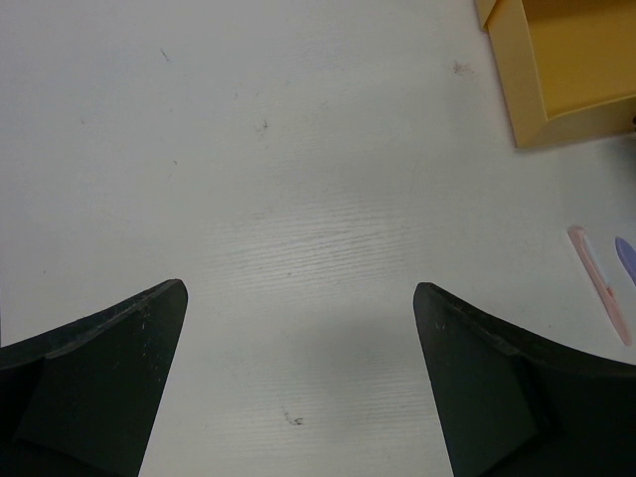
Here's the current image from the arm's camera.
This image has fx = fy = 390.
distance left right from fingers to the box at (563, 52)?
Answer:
Right 23.4 centimetres.
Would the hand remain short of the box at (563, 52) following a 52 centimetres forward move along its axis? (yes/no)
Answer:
No.
